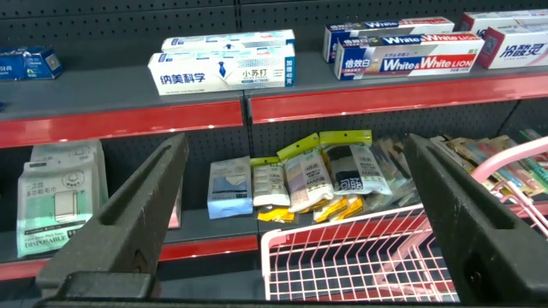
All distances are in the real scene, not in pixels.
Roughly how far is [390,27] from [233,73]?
0.288 meters

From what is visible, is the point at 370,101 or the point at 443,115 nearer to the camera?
the point at 370,101

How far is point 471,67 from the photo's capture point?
1.587 ft

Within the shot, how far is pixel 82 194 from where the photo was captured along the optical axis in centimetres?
73.1

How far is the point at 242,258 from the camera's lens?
3.484 ft

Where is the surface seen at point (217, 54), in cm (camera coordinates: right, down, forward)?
(-8.2, -14.8, 42.5)

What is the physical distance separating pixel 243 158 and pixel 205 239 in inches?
10.42

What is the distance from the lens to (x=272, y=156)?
0.918 meters

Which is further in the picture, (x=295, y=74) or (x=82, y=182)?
(x=82, y=182)

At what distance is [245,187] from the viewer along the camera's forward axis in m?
0.777

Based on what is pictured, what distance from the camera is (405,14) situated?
2.209ft

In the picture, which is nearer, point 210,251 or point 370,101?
point 370,101

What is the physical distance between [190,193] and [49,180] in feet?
1.171

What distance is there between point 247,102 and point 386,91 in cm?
22.4

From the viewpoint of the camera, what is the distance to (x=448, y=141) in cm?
95.7

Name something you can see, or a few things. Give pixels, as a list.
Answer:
- pink cart [351, 257]

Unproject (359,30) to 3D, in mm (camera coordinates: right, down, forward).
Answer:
(148, -210, 483)

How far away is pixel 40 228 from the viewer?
70.0 cm
